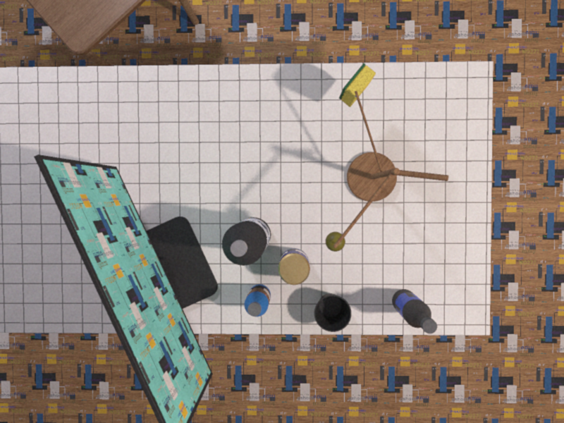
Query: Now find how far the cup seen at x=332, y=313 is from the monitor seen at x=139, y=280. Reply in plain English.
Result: The 3D distance between the monitor seen at x=139, y=280 and the cup seen at x=332, y=313 comes to 49.7 centimeters.
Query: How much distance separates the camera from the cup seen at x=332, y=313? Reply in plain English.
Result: The cup seen at x=332, y=313 lies at roughly 118.3 centimeters from the camera.
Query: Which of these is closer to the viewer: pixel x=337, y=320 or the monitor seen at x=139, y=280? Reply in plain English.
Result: Of pixel x=337, y=320 and the monitor seen at x=139, y=280, the shallower in depth is the monitor seen at x=139, y=280.
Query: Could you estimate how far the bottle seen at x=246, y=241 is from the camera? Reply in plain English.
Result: The distance from the camera to the bottle seen at x=246, y=241 is 90.1 centimeters.
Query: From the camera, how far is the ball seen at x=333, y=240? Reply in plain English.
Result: The depth at the ball seen at x=333, y=240 is 90.9 centimeters.
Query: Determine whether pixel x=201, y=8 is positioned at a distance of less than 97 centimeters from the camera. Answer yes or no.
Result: No
